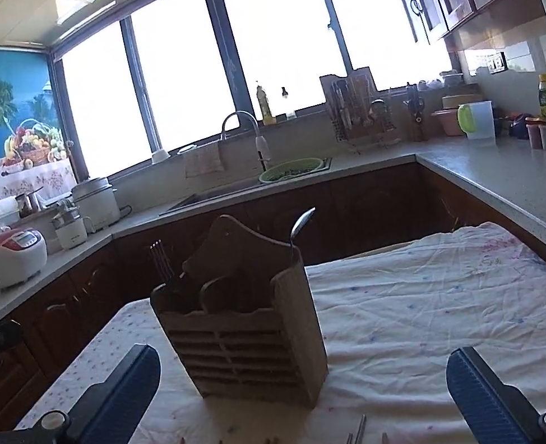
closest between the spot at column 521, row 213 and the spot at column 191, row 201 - the spot at column 521, row 213
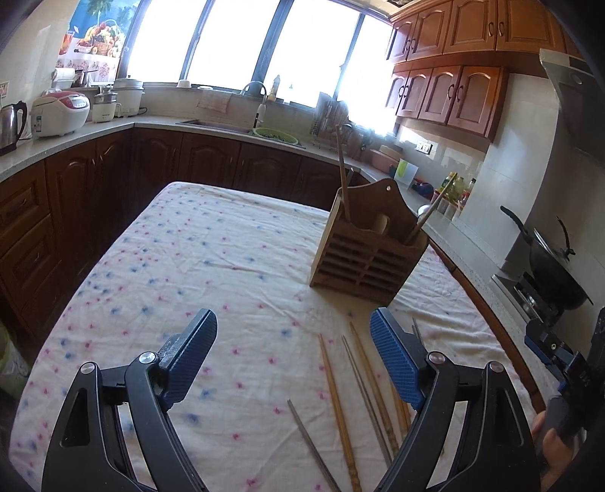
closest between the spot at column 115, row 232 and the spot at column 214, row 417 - the spot at column 214, row 417
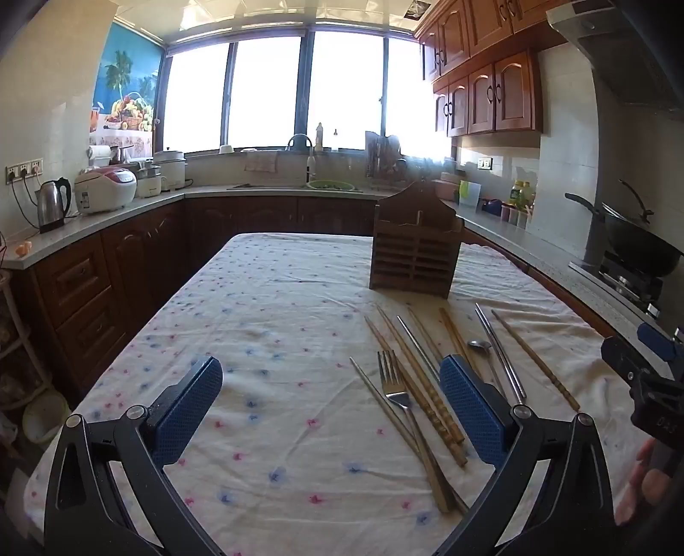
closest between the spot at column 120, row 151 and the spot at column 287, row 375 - the spot at column 287, row 375
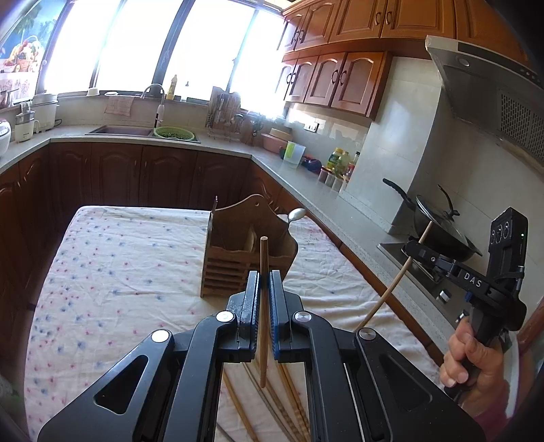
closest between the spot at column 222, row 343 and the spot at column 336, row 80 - the spot at column 222, row 343
